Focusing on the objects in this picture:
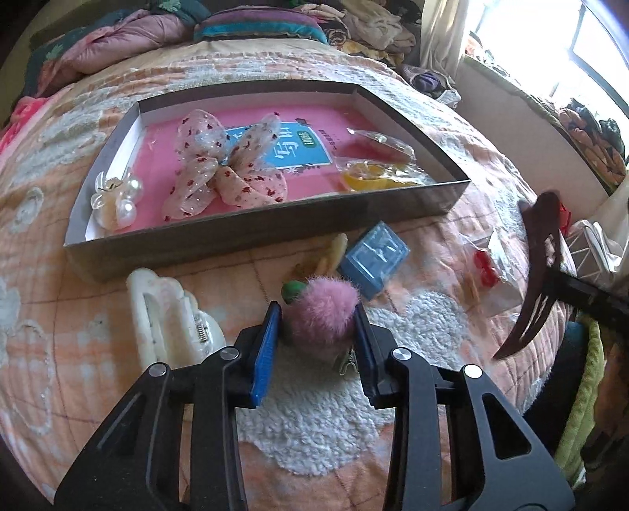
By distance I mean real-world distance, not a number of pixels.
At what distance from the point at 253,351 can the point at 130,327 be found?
8.5cm

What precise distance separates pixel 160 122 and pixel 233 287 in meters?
0.24

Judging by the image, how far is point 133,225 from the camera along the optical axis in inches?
5.44

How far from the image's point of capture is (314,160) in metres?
0.21

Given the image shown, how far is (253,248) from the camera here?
144mm

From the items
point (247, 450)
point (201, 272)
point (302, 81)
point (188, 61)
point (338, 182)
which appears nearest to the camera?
point (247, 450)

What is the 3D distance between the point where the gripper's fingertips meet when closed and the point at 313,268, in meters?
0.03

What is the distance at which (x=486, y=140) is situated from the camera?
0.39m

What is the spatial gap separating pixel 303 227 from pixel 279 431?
115mm

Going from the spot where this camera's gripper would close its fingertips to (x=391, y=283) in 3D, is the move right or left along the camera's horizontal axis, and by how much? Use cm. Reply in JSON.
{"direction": "right", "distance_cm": 5.3}

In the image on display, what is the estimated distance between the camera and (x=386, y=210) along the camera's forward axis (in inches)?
6.26

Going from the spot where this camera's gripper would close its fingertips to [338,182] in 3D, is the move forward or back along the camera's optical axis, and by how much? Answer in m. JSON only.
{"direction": "forward", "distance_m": 0.062}

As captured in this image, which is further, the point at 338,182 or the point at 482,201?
the point at 482,201

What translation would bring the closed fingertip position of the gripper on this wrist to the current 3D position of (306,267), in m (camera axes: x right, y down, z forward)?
(-0.004, -0.025, 0.013)

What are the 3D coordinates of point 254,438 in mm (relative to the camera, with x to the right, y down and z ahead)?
(-29, 93, 90)

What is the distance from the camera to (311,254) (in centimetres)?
15.3

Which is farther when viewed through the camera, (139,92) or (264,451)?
(139,92)

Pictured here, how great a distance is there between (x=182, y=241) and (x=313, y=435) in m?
0.12

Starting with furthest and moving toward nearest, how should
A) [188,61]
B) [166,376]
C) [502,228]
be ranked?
[188,61] > [502,228] > [166,376]

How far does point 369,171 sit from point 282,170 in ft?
0.23

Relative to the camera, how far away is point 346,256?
131mm

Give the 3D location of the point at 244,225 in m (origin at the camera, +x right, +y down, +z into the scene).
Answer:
(-0.036, -0.013, 0.122)

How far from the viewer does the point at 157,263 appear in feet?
0.40

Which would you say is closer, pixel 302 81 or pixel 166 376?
pixel 166 376

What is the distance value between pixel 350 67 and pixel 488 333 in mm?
656

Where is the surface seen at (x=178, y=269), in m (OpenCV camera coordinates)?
(-0.081, 0.011, 0.129)

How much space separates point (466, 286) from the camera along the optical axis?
0.17 meters
